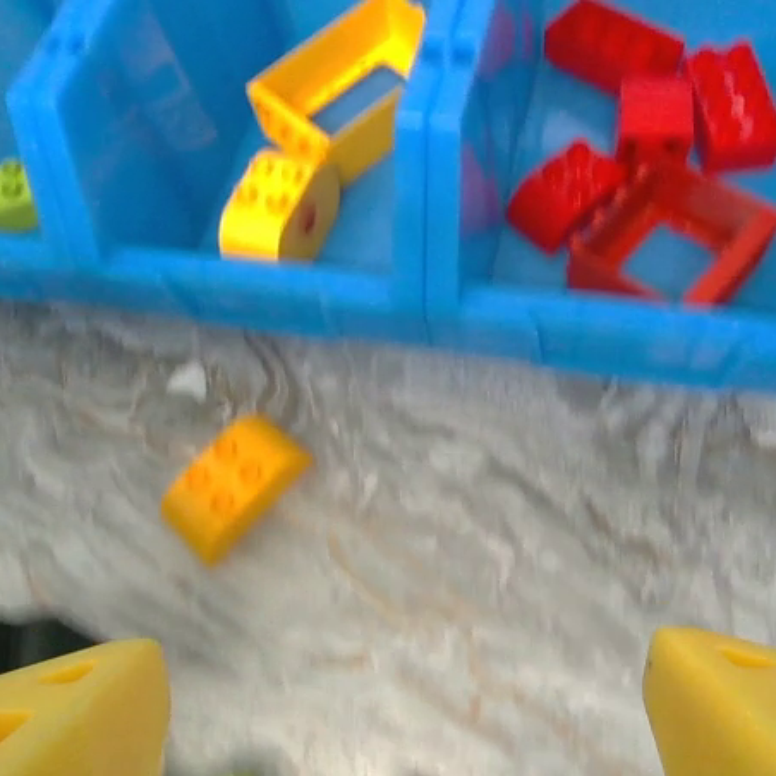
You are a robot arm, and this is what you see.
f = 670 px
Prompt: What is the bin @ (412, 301)'s position relative to the fingertips, in the tool frame?
Response: 5 mm right, 3 mm up and 172 mm forward

Prompt: Is my end effector aligned on the orange brick @ (236, 486) inside 50 mm?
[A] Yes [B] No
Response: [B] No

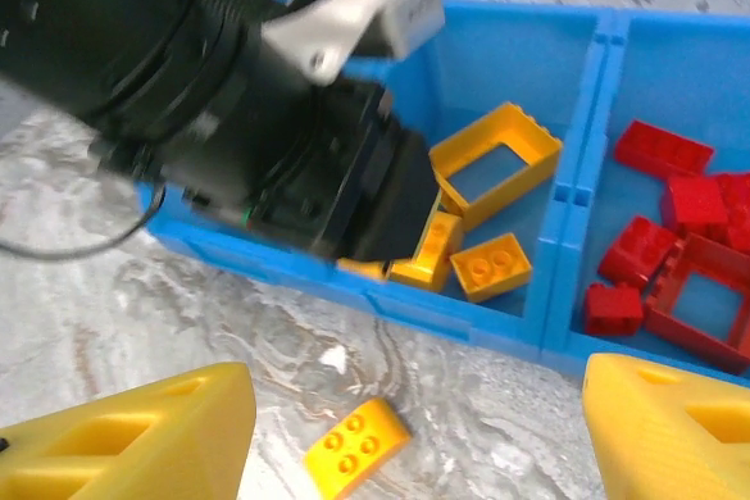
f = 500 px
Prompt: What is the loose orange brick @ (357, 442)'s position relative to the fingertips, in the tool frame?
[A] 34 mm right, 192 mm down and 137 mm forward [B] 34 mm right, 192 mm up and 137 mm forward [C] 34 mm left, 192 mm up and 137 mm forward [D] 34 mm left, 192 mm down and 137 mm forward
Response: [D] 34 mm left, 192 mm down and 137 mm forward

